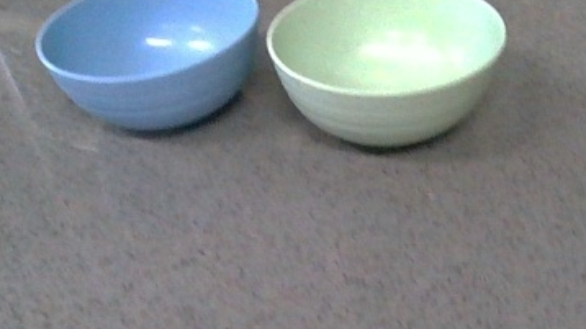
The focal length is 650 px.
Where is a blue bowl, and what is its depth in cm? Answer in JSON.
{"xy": [149, 53], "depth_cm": 44.6}
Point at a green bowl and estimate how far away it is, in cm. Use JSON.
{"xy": [382, 61], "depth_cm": 42.9}
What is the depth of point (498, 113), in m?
0.399
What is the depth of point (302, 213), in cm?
34.5
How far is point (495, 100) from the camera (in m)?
0.410
